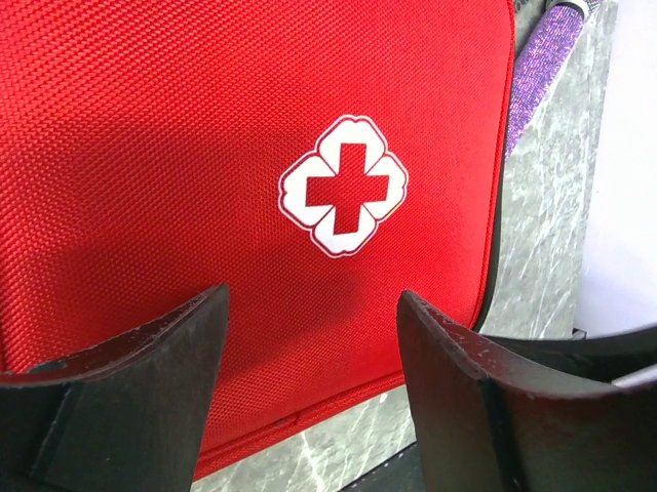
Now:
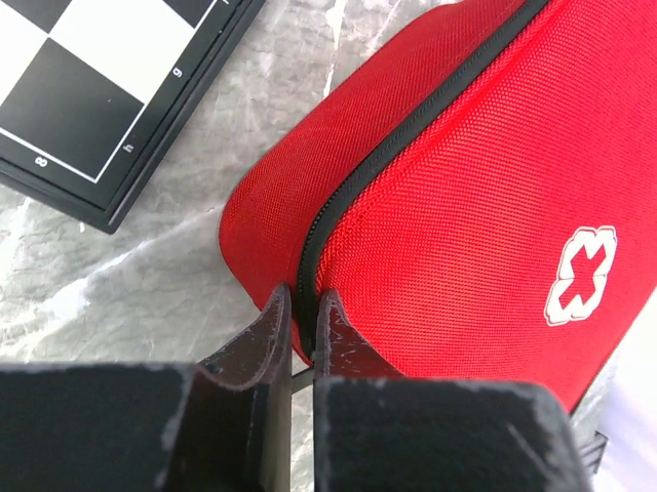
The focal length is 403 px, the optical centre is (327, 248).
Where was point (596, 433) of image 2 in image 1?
[574, 329]
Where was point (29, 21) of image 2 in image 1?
out of view
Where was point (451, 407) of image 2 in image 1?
on the gripper
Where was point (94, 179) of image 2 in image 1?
out of view
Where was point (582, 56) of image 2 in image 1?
out of view
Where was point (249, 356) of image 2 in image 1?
on the gripper
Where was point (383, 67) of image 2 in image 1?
out of view
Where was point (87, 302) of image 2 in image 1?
out of view
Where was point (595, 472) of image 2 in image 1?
hidden
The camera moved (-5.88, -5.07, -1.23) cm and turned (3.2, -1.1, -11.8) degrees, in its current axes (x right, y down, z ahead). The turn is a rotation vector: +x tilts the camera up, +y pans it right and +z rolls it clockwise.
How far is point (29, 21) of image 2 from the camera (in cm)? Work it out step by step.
Same point in image 1: out of view, so can't triangulate
Depth ≈ 13.0 cm
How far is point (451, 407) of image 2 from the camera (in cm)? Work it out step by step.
Same point in image 1: it moves with the camera, so can't triangulate
Depth ≈ 3.2 cm
